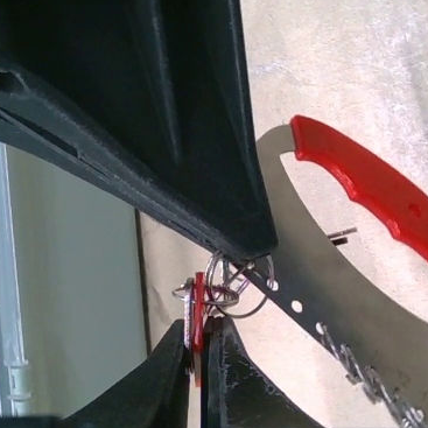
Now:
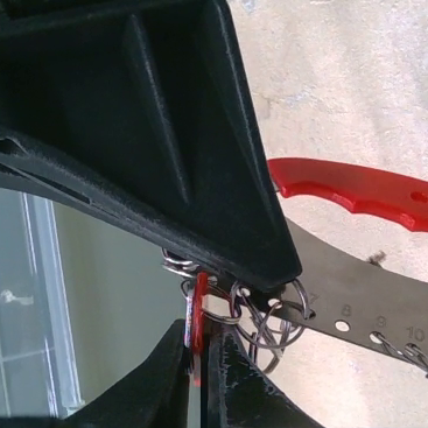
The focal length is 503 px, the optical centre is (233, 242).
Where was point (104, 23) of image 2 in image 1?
moved
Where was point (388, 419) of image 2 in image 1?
[333, 384]
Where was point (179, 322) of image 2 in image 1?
on the gripper
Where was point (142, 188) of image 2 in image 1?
moved
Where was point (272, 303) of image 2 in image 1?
moved
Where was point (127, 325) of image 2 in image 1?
[75, 288]
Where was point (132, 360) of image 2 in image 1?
[78, 324]
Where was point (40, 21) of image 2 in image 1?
out of view
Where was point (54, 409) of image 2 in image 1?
out of view
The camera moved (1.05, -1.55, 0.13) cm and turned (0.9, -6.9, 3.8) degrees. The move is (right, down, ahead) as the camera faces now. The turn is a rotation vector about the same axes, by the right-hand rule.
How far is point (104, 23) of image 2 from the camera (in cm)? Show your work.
Match in image 1: it moved, so can't triangulate
Depth by eye ≈ 11.6 cm
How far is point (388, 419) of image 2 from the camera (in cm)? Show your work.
Match in image 1: (333, 384)
Lens distortion: small
Without the rotation = (333, 384) rotated by (-0.9, 6.9, -3.8) degrees = (408, 388)
Parallax in y = 388 − 419 = -31 px
Pixels from centre = 388 − 242 = 146 px
Depth = (focal length × move down − pixels from centre × move ahead) ÷ parallax = (503 × (-1.55) − 146 × 0.13) ÷ (-31) = (-779.65 − 18.98) ÷ (-31) = -798.63 ÷ (-31) = 25.8 cm
